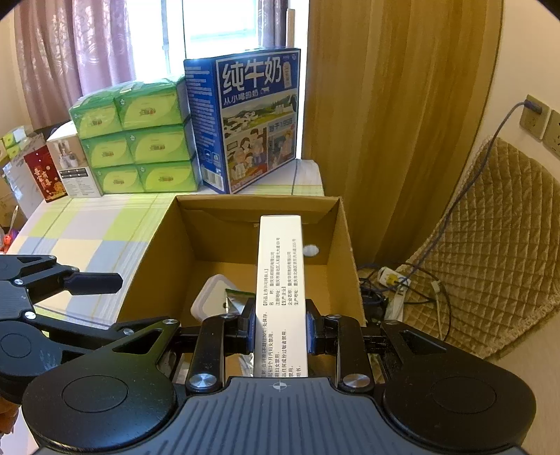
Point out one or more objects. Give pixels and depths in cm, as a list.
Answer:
- checked cloth (104, 224): 47.1 cm
- white medicine box (280, 265): 13.4 cm
- blue milk carton (244, 116): 43.9 cm

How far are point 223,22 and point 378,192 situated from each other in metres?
1.330

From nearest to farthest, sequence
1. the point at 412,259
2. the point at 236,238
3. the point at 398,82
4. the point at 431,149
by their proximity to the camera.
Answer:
the point at 236,238 < the point at 398,82 < the point at 431,149 < the point at 412,259

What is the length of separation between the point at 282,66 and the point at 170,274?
43.0 cm

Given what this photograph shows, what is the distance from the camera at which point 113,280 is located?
0.189 m

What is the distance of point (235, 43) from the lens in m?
1.193

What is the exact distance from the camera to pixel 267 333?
0.371 ft

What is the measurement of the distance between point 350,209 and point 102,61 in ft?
5.086

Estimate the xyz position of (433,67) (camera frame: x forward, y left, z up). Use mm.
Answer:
(431, -362, 410)

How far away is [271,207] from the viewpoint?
1.048ft

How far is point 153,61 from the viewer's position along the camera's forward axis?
3.795 feet

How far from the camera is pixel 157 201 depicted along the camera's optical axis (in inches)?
20.47

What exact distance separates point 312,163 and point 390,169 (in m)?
0.223

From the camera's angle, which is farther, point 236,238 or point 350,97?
point 350,97

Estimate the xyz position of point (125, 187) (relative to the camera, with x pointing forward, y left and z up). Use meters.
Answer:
(0.525, 0.357, 0.126)

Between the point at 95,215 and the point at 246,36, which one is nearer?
the point at 95,215

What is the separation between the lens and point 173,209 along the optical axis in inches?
12.23

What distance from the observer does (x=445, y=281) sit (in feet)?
2.055
